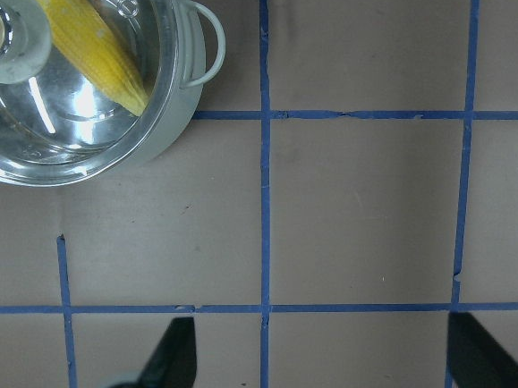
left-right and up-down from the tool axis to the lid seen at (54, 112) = 25.5 cm to the left, then 9.1 cm up.
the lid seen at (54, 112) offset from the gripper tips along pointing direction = 28.1 cm.
